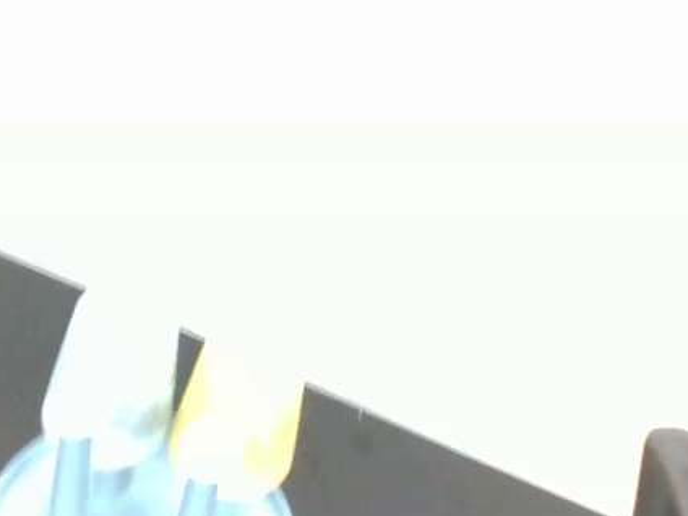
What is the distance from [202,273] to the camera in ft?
2.345

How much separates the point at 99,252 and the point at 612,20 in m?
0.404

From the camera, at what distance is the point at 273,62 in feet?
1.995

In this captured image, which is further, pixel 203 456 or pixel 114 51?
pixel 114 51

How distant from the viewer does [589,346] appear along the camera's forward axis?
657mm

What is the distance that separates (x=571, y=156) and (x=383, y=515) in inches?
10.30

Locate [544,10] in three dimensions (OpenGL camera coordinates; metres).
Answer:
(0.111, 0.137, -0.545)

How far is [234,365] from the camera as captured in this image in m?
0.515

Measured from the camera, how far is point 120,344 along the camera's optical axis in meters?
0.518

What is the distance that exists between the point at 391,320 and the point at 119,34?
10.52 inches

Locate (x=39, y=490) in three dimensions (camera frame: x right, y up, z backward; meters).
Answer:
(-0.180, -0.138, -0.582)

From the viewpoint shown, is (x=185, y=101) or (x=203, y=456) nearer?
(x=203, y=456)

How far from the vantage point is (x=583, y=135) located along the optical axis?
0.577 meters

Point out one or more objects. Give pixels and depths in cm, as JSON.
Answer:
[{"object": "yellow cup", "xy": [237, 424], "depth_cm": 48.5}]

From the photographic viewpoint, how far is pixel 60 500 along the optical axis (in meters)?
0.503

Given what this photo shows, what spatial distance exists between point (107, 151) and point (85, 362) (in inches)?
8.44

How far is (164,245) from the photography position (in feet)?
2.335

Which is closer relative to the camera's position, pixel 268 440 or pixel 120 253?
pixel 268 440
